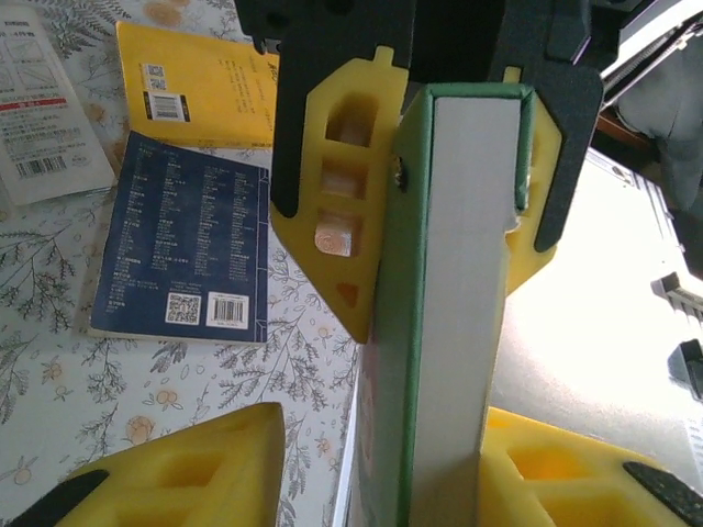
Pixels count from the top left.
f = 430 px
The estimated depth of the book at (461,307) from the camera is 6.4 cm.
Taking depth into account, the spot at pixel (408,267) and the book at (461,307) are 1.0 cm apart.
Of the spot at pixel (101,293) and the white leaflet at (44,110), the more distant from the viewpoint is the white leaflet at (44,110).
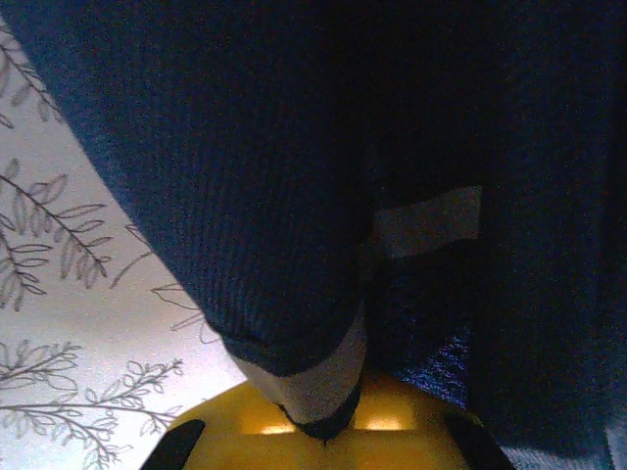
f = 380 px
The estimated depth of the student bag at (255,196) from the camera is 5.3 cm.
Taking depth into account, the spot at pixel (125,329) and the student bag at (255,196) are 6.1 cm apart.
